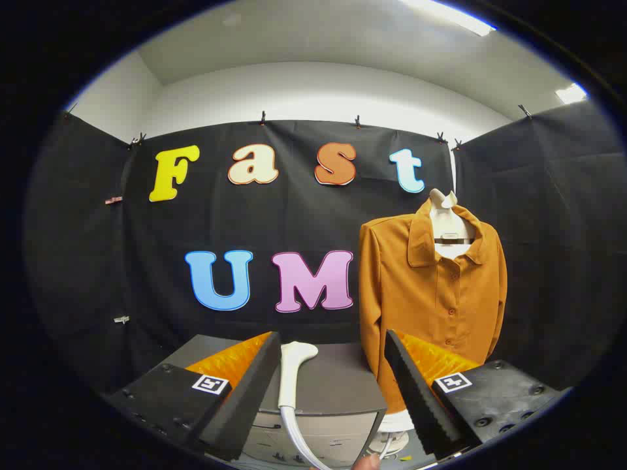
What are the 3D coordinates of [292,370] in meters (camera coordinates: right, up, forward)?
(-0.056, -0.355, 0.397)

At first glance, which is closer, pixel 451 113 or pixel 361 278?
pixel 361 278

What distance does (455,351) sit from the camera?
371 mm

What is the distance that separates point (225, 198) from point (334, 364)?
84.1 cm

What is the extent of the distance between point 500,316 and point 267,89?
5.393 ft

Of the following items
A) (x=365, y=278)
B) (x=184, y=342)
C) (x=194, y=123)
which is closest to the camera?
(x=365, y=278)

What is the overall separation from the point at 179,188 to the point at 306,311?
0.896 m

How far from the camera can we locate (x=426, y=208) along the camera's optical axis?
1.458 feet

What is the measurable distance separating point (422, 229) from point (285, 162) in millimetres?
741

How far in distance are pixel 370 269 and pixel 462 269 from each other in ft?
0.745

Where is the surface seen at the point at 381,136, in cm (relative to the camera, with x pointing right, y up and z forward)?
(35.8, 63.1, 102.6)

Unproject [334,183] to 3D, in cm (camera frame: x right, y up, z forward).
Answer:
(9.2, 27.9, 96.8)

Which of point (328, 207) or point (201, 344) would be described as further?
point (328, 207)

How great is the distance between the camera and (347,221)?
967mm

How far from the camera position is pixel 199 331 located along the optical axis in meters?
0.830

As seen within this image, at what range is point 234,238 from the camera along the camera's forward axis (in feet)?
2.909

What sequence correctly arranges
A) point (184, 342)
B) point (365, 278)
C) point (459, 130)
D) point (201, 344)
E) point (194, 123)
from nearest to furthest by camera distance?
point (365, 278)
point (201, 344)
point (184, 342)
point (194, 123)
point (459, 130)

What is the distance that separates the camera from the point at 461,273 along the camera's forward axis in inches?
15.87

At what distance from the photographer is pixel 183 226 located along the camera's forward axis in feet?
2.796

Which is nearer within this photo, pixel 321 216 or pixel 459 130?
pixel 321 216

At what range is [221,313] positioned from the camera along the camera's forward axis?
2.810ft

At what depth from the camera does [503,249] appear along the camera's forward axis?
2.315ft

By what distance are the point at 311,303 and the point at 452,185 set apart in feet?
3.669
